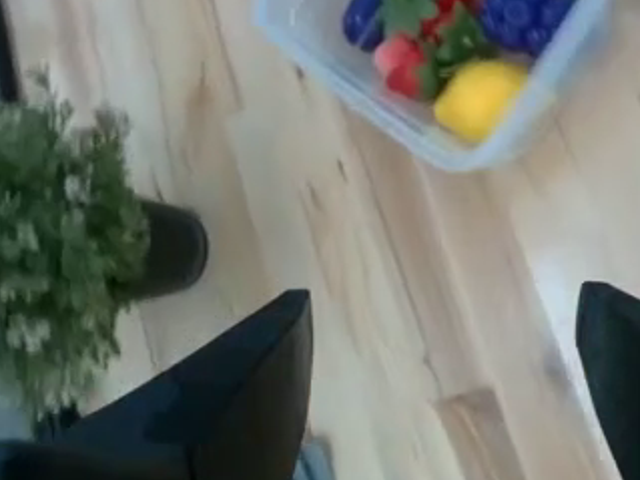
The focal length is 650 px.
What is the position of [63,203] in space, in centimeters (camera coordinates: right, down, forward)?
(-13.0, -1.9, 34.4)

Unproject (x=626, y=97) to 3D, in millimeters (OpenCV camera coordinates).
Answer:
(160, -74, 321)

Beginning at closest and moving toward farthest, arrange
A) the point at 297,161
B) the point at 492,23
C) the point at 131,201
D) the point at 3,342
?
1. the point at 492,23
2. the point at 3,342
3. the point at 131,201
4. the point at 297,161

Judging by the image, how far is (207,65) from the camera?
49.6 cm

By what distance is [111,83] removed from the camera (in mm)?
561

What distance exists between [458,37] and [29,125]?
0.771ft

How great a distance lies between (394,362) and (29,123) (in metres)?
0.247

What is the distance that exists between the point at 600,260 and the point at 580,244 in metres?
0.013

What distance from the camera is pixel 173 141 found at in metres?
0.515

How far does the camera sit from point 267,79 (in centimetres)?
46.1

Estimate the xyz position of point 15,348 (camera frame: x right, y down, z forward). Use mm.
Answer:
(-155, 55, 351)

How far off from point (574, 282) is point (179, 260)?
0.263 meters

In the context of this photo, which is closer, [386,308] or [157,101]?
[386,308]

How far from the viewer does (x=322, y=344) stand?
43.0 centimetres

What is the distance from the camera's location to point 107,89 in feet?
1.852

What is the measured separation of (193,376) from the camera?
7.6cm

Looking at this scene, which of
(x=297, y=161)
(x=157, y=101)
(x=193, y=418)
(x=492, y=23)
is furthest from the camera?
(x=157, y=101)

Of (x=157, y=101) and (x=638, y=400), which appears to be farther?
(x=157, y=101)

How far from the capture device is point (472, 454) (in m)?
0.369

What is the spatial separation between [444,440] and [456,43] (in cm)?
22.6

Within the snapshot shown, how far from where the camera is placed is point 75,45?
592 mm

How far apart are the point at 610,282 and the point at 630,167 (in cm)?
6.0

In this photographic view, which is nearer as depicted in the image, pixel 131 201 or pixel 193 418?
pixel 193 418
